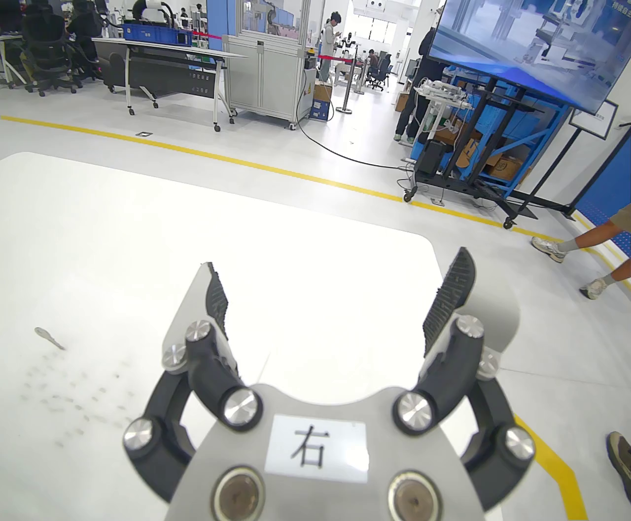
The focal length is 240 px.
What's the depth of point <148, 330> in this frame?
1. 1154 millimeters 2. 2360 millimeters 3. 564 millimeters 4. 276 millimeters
4

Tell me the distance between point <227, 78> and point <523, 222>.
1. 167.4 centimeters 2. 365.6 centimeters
2

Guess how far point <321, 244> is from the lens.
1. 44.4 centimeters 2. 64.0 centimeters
1

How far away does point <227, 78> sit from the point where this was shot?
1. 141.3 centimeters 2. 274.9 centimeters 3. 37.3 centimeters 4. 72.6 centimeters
2

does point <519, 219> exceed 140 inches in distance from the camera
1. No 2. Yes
1

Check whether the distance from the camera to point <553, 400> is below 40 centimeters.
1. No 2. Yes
1

